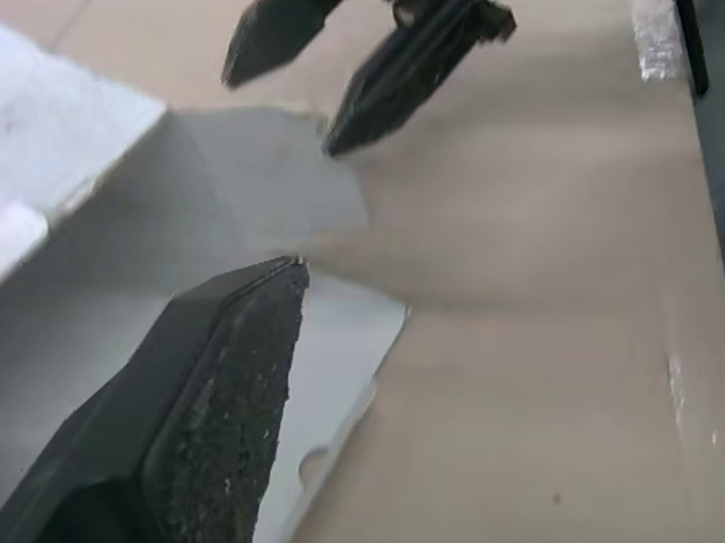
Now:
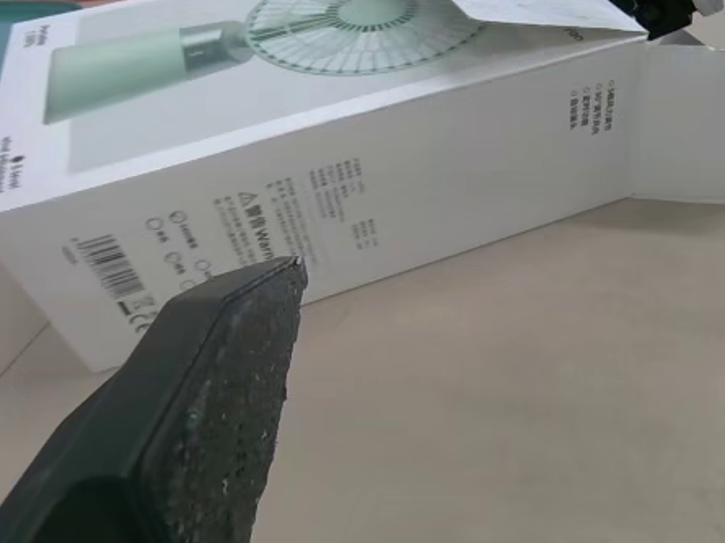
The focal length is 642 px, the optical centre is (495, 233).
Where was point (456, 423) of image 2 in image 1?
hidden
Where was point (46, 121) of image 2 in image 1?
out of view
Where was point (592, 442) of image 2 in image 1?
[364, 279]
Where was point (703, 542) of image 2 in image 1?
[439, 337]
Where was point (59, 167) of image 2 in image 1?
out of view
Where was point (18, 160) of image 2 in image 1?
out of view
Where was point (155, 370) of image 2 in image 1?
on the gripper
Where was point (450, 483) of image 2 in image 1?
hidden
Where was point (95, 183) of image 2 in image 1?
out of view
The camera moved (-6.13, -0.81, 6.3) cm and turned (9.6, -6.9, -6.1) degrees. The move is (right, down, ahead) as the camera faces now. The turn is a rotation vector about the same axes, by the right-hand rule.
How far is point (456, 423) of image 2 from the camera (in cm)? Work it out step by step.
In image 1: hidden, so can't triangulate
Depth by eye ≈ 22.4 cm
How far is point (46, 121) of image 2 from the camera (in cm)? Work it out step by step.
In image 1: out of view, so can't triangulate
Depth by eye ≈ 22.9 cm
